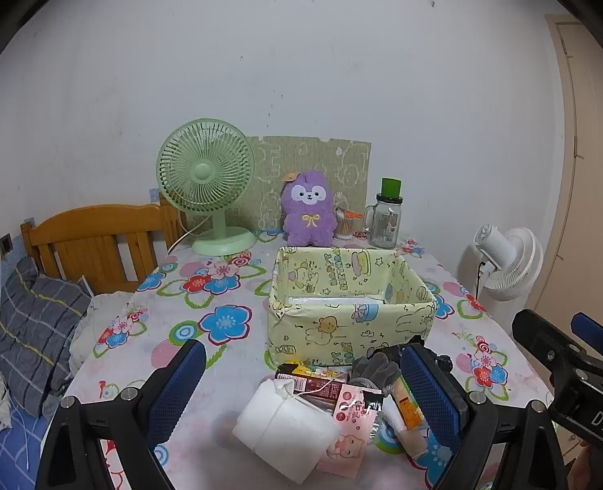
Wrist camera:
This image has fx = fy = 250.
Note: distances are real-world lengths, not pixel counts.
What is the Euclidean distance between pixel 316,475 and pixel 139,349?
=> roughly 29.4 cm
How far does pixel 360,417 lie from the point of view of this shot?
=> Estimated at 18.5 cm.
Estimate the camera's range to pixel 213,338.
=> The camera is 32.8 cm from pixel 213,338.
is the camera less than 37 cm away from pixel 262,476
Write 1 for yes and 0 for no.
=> 1
